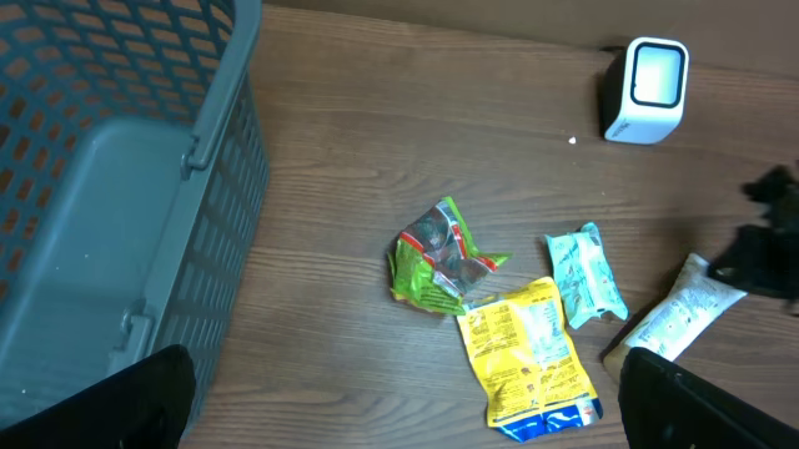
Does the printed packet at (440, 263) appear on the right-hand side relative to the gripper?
Yes.
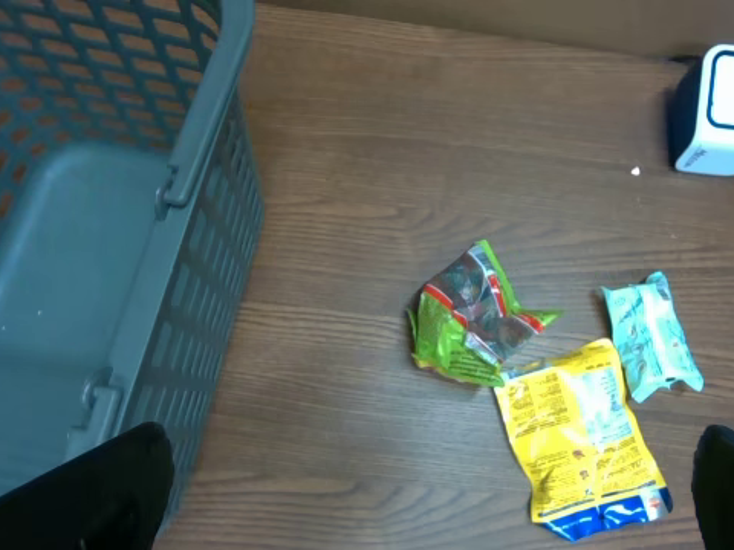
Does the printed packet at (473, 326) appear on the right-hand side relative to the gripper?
Yes.
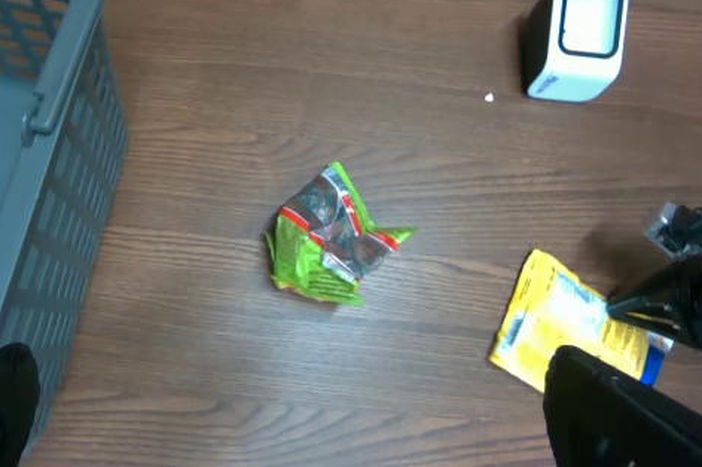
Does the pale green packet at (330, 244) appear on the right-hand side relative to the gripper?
Yes.
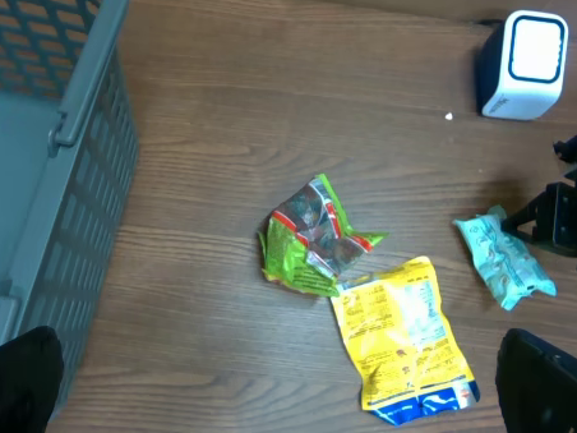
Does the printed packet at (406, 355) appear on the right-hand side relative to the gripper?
Yes.
